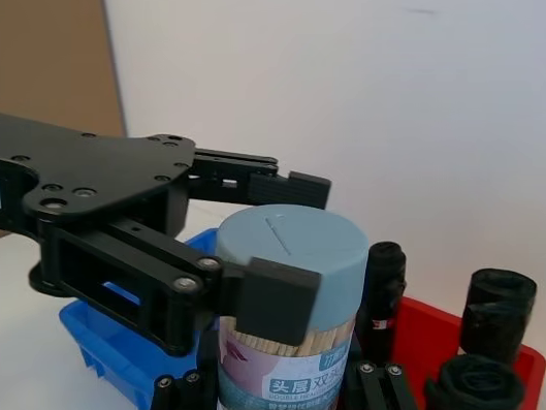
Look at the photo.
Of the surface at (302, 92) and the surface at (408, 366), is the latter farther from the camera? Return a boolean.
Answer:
false
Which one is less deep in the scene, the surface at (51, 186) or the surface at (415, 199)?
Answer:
surface at (51, 186)
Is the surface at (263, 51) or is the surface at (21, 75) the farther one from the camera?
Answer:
surface at (21, 75)
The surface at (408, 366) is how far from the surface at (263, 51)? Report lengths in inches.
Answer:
17.3
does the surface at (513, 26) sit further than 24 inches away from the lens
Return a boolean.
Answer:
false
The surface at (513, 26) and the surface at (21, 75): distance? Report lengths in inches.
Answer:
27.9
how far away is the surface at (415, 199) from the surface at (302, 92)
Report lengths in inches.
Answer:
8.0
